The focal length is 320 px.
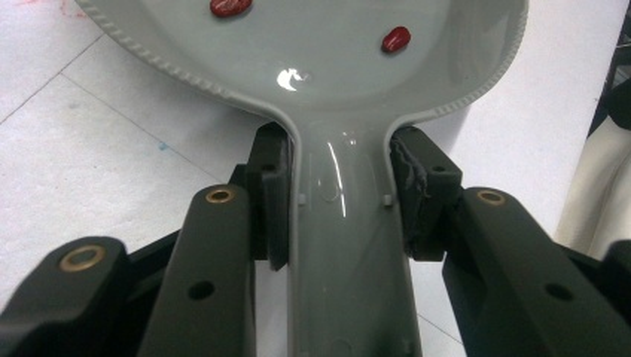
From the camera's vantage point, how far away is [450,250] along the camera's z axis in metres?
0.081

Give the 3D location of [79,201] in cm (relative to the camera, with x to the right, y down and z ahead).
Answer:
(-7.5, 0.7, 10.1)

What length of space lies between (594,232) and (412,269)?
0.193 m

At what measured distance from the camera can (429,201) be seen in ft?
0.256

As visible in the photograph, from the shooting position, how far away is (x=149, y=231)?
4.11 inches

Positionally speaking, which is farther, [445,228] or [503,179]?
[503,179]

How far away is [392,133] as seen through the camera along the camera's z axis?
0.319 feet

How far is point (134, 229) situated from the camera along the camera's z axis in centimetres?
10.3

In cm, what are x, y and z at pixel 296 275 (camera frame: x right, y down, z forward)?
(-0.5, 2.5, 8.3)

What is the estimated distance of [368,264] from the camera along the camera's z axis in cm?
8.3

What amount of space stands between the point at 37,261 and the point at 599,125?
16.91 inches

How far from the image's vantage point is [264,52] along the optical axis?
0.401 ft

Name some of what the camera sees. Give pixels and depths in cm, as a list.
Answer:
- pan (335, 73): 12.9 cm

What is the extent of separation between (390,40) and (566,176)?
11.0 centimetres

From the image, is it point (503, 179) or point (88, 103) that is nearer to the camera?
point (88, 103)

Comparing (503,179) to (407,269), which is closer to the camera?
(407,269)

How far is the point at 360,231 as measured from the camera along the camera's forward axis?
87mm

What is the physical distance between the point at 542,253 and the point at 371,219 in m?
0.039
